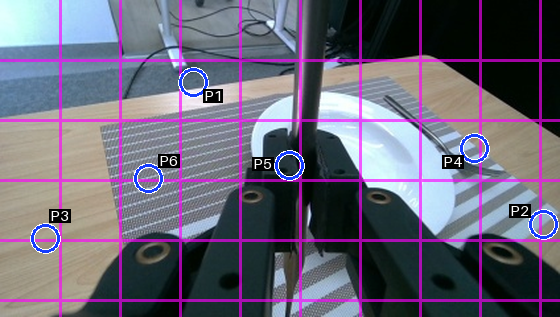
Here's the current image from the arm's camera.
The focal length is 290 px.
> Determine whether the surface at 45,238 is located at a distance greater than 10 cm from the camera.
Yep.
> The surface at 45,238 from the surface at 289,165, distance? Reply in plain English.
I'd say 23.8 cm.
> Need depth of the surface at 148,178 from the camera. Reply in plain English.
Its depth is about 27.5 cm.
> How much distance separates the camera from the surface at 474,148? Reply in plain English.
That's 39.9 cm.
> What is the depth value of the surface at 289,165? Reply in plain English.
Its depth is about 8.5 cm.
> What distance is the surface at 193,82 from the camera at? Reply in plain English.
That's 149.8 cm.
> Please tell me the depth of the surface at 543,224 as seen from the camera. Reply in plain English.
32.0 cm.
